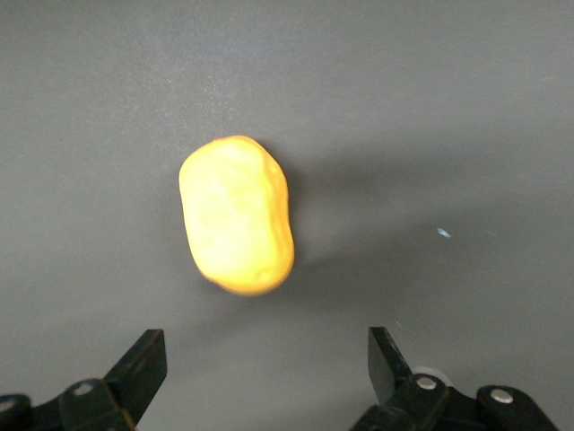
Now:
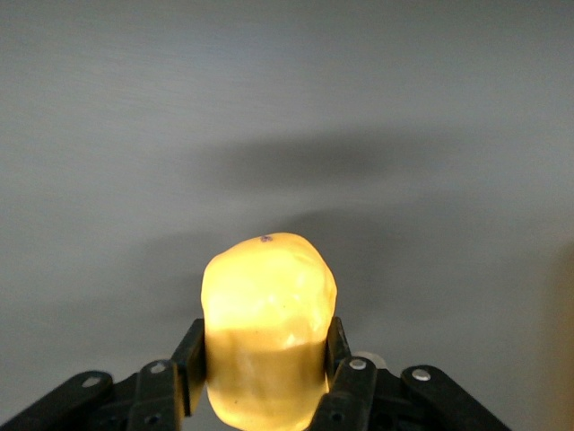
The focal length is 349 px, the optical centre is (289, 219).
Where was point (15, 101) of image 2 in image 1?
[216, 17]
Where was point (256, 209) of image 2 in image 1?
[435, 101]
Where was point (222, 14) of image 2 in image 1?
out of view
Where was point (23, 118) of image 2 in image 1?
[222, 33]
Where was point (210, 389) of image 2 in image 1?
moved
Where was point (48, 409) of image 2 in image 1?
on the gripper
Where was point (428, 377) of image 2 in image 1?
on the gripper
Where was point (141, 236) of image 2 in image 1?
[326, 139]
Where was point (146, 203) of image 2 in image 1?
[331, 104]
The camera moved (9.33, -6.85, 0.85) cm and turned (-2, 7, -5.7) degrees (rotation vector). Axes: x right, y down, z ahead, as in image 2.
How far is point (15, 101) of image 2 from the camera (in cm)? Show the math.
Same point in image 1: (216, 17)
Lens distortion: small
Corrected for the turn = (216, 17) rotated by (2, -7, 5.7) degrees = (191, -15)
Parallax in x = 191 − 15 = 176 px
Pixels from centre = 191 − 289 = -98 px
Depth = (focal length × move right − pixels from centre × move ahead) ÷ parallax = (349 × 9.33 − (-98) × 0.85) ÷ 176 = (3256.17 − (-83.3)) ÷ 176 = 3339.47 ÷ 176 = 19.0 cm
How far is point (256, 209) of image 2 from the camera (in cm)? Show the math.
Same point in image 1: (435, 101)
Lens distortion: small
Corrected for the turn = (435, 101) rotated by (2, -7, 5.7) degrees = (400, 105)
Parallax in x = 400 − 256 = 144 px
Pixels from centre = 400 − 289 = 111 px
Depth = (focal length × move right − pixels from centre × move ahead) ÷ parallax = (349 × 9.33 − 111 × 0.85) ÷ 144 = (3256.17 − 94.35) ÷ 144 = 3161.82 ÷ 144 = 22.0 cm
